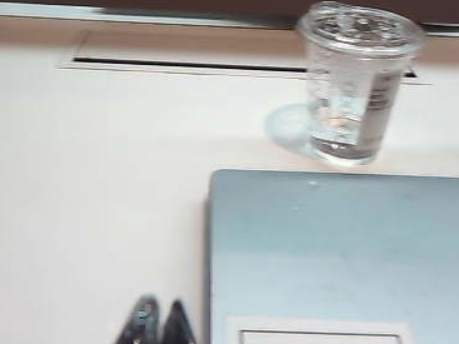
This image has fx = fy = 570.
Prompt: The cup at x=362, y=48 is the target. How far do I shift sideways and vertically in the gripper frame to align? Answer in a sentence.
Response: The gripper should go 0.108 metres right and 0.087 metres down.

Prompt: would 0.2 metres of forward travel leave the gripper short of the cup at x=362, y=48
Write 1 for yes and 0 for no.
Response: 1

